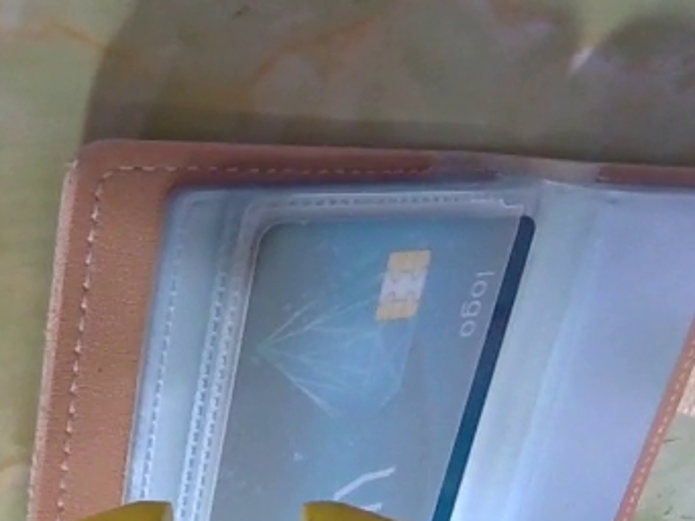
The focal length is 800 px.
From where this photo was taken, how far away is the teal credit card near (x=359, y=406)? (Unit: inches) 4.9 inches
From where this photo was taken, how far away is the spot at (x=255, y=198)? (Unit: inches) 4.0 inches
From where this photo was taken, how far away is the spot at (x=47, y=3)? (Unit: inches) 3.3 inches
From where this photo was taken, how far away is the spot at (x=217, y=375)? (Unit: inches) 4.2 inches
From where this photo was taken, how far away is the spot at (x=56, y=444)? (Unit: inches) 4.0 inches
